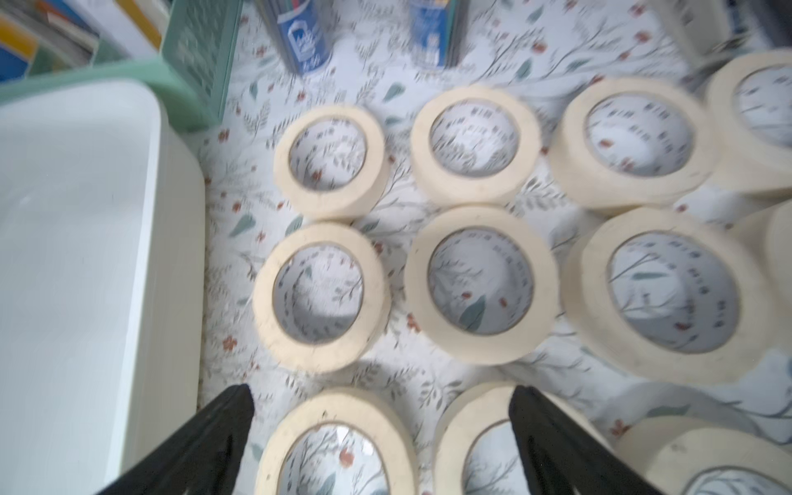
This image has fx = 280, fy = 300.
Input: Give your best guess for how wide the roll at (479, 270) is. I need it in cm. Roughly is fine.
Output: In reality, the roll at (479, 270) is 12 centimetres wide.
